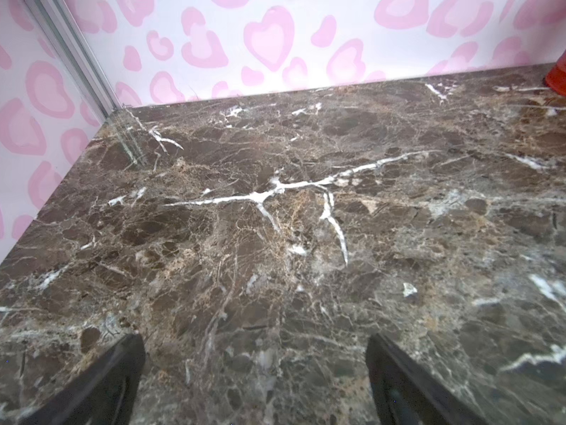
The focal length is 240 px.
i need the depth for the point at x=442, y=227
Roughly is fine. About 212mm
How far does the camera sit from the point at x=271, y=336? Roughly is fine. About 164mm
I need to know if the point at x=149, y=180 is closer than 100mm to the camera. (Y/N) N
